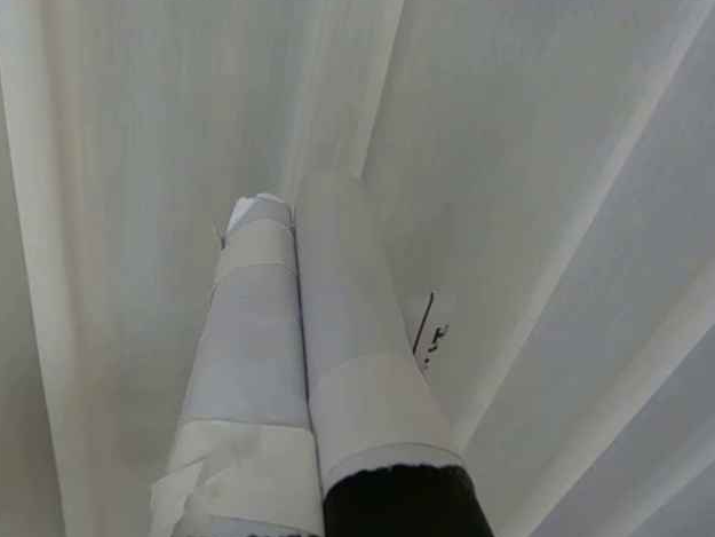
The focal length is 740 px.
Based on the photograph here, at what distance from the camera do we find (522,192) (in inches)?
23.62

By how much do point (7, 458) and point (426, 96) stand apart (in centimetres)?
56.3

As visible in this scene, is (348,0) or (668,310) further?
(668,310)

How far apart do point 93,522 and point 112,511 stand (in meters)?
0.039

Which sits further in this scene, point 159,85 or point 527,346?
point 527,346

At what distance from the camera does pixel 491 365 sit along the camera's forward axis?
732mm

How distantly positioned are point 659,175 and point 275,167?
288 millimetres

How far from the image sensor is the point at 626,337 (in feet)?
2.292

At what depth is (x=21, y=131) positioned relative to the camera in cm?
43.2

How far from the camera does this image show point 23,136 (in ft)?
1.425

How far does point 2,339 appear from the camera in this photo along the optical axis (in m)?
0.620

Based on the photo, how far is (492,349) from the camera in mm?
718

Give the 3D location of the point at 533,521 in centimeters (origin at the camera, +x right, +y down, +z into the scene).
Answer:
(19.1, 28.1, 86.2)

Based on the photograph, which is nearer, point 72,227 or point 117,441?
point 72,227

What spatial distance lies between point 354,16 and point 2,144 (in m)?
0.260

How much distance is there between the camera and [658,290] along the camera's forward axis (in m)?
0.667

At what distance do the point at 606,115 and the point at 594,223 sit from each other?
0.330 feet

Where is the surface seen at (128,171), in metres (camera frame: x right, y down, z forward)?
(-0.169, -0.072, 0.523)

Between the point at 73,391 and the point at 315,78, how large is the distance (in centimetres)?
34.2

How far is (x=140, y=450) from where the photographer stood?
786 mm

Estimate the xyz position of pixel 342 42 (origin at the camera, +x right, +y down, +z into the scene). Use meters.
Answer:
(-0.011, -0.149, 0.486)
